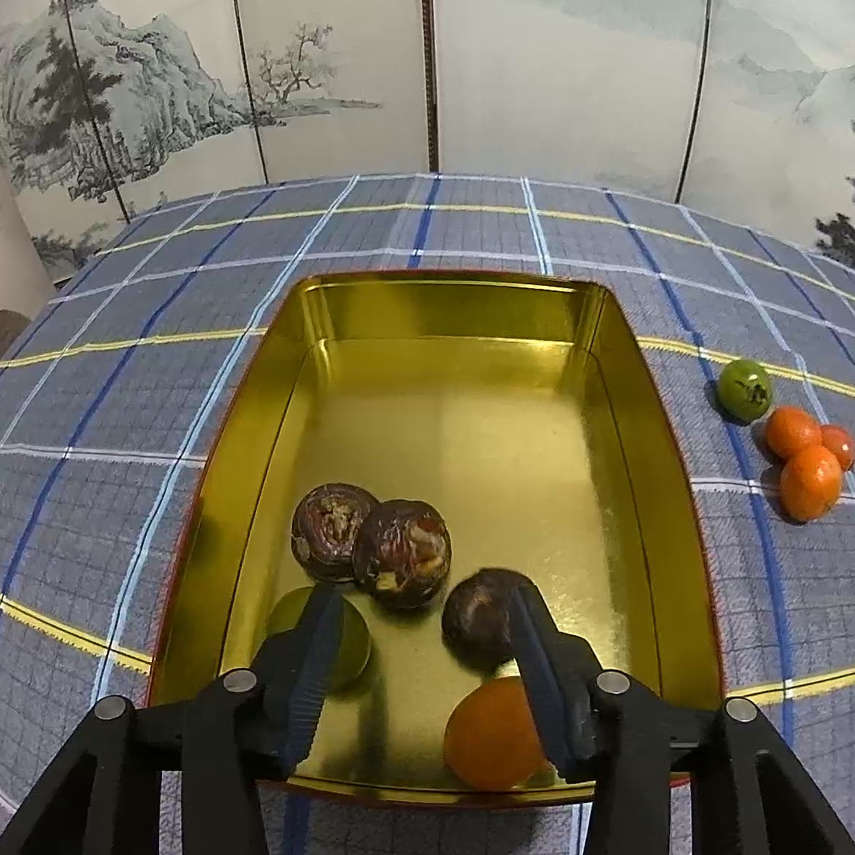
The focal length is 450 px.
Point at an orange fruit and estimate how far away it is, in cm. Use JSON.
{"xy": [493, 750], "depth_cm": 11.6}
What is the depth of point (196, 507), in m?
0.145
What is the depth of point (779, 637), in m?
0.149
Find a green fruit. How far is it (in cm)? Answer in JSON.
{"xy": [745, 386], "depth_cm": 20.3}
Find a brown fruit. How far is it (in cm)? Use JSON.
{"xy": [403, 538], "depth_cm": 15.3}
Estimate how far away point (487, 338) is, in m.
0.258
